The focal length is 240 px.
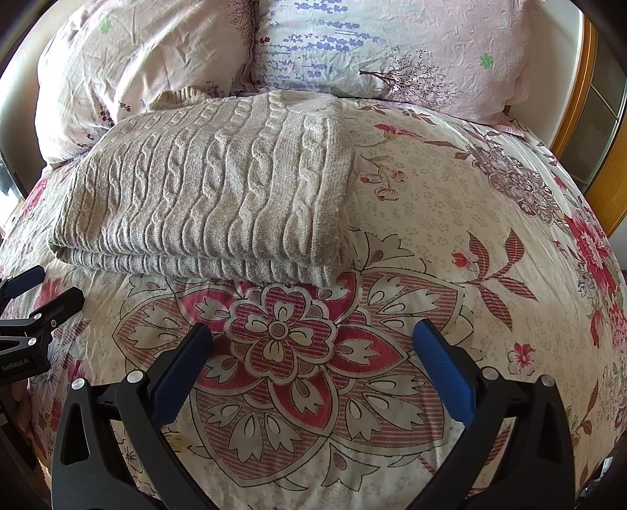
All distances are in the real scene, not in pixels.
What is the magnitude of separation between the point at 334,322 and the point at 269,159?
0.294 feet

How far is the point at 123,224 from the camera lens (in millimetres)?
111

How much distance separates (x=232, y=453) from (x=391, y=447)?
0.072 m

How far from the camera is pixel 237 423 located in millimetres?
87

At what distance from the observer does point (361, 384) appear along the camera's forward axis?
99 mm

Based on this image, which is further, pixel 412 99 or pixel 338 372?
pixel 412 99

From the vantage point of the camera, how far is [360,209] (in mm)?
161

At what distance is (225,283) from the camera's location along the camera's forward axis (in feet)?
0.427

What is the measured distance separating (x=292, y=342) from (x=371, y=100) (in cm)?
32.1

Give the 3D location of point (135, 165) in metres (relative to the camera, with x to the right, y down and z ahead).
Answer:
(-0.120, -0.060, 0.122)

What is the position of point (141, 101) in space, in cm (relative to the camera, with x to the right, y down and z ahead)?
(-24.7, -22.1, 22.8)

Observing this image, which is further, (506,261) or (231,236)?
(506,261)

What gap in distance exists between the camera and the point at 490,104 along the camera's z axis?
232mm

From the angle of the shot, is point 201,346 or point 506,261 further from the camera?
point 506,261

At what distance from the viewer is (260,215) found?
0.102 meters

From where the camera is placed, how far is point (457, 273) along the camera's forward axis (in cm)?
12.9

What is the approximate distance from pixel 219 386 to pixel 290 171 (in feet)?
0.361

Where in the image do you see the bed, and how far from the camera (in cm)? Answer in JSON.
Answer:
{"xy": [451, 219], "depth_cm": 15.4}
